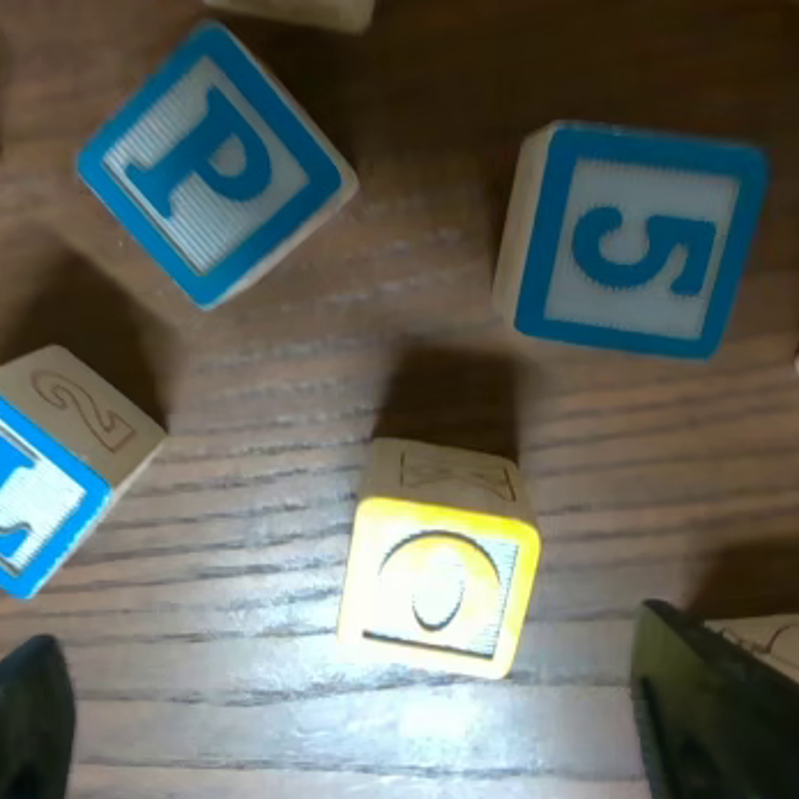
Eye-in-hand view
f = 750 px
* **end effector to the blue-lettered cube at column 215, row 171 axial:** 0.041 meters.
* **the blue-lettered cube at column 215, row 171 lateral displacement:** Left: 0.017 meters.
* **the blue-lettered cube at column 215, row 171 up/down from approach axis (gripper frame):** Up: 0.058 meters.
